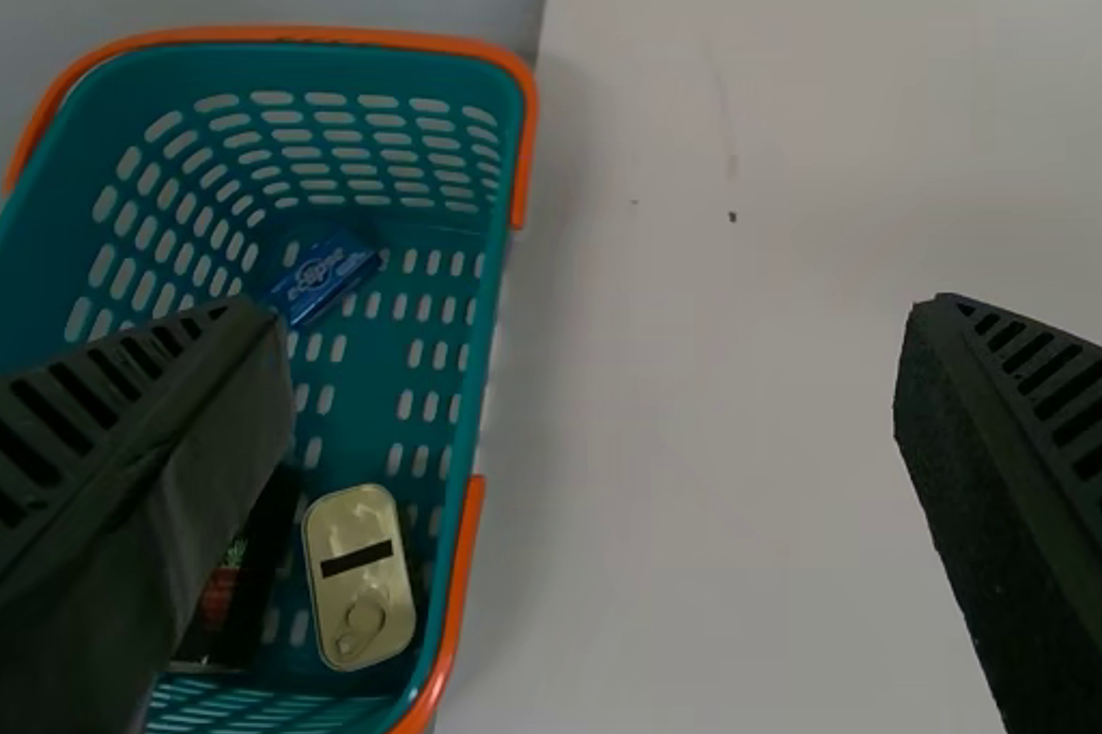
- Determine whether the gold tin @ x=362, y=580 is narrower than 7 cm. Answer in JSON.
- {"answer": true}
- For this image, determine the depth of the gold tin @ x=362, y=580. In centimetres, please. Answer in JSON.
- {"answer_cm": 48.8}
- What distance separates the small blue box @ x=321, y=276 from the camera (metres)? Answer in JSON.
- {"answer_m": 0.602}
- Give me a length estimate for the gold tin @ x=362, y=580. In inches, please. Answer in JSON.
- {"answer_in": 3.9}
